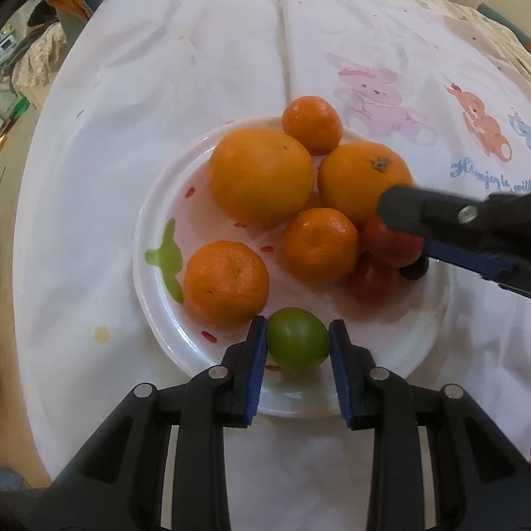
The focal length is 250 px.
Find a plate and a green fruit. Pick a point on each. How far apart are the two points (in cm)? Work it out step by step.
Plate: at (178, 210), depth: about 14.1 cm
Green fruit: at (296, 338), depth: about 10.6 cm
Difference in the image plane: about 9.7 cm
Depth difference = 14.1 - 10.6 = 3.5 cm
Straight-line distance = sqrt(difference in the image plane^2 + depth difference^2) = sqrt(9.7^2 + 3.5^2) = 10.3 cm
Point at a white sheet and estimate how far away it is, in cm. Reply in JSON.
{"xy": [151, 74], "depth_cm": 15.9}
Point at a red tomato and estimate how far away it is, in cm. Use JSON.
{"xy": [398, 249], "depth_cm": 12.1}
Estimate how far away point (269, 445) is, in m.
0.117
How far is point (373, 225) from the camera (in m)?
0.128
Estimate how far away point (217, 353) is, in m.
0.119
